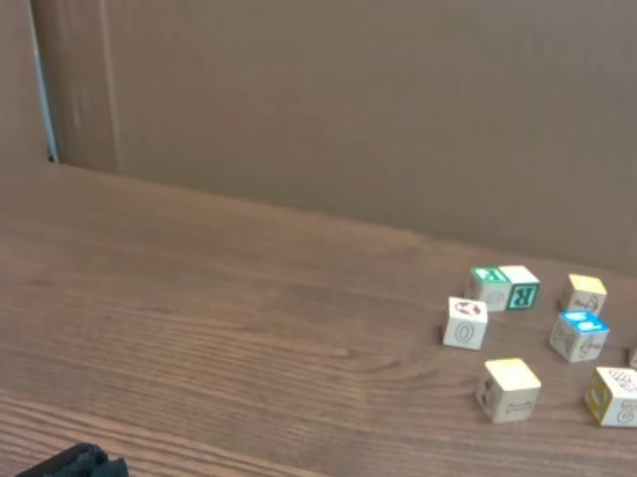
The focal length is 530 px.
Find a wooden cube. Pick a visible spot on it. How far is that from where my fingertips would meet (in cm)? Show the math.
Where the fingertips would meet: at (362, 476), depth ≈ 9.5 cm
Wooden cube: at (509, 386), depth ≈ 34.7 cm
Forward = object depth - fingertip depth = 34.7 - 9.5 = 25.2 cm
Right of the fingertips ≈ 9.4 cm
Down from the fingertips ≈ 3.0 cm
Straight-line distance = sqrt(forward^2 + right^2 + down^2) = sqrt(25.2^2 + 9.4^2 + 3.0^2) = 27.1 cm
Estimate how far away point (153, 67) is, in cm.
64.2
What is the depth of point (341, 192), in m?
0.651
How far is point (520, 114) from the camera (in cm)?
55.6
